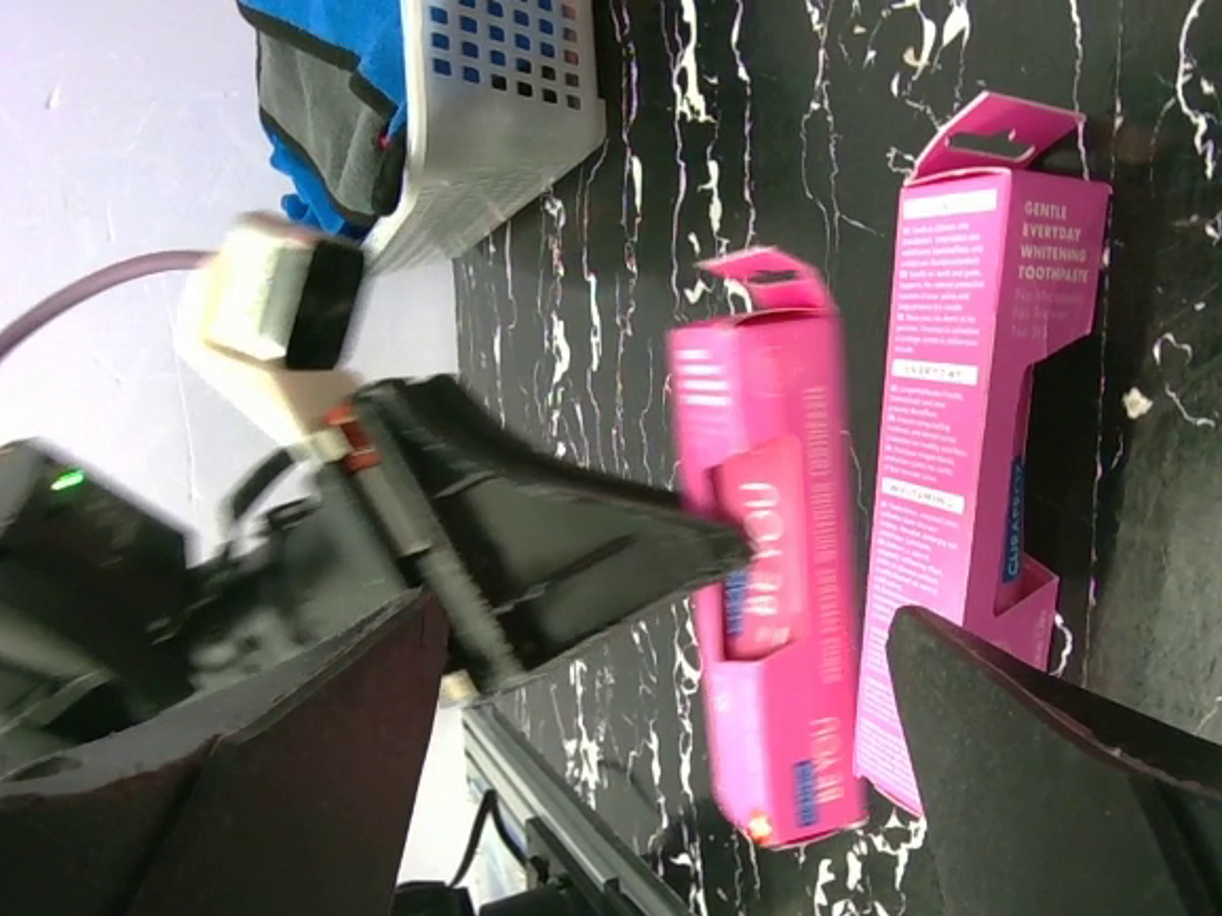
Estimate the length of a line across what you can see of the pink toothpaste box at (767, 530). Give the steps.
Physical size ≈ 17.7 cm
Edge pixels: (748, 252), (790, 844)
Apparent size = √((790 - 748)² + (844 - 252)²) = 593 px
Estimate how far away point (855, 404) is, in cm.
27.5
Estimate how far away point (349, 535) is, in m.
0.238
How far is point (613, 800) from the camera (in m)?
0.496
